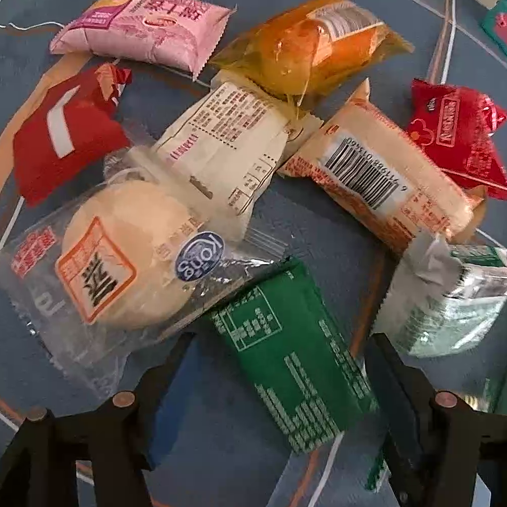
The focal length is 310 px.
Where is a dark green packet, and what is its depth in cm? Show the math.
Position in the image: (293, 351)
Edge pixels: (251, 385), (338, 330)
Apparent span = √((338 − 251)² + (385 − 330)²) = 103 px
True span ≈ 3.8 cm
Depth = focal length × true span / apparent span = 310 × 3.8 / 103 = 11.4 cm
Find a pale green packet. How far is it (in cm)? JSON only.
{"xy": [450, 300], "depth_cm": 10.9}
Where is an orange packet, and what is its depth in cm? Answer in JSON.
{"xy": [313, 42], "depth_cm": 12.5}
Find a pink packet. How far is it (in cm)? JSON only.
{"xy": [141, 31], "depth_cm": 11.9}
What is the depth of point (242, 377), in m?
0.131
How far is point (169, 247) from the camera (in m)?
0.091
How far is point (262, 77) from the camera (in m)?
0.139
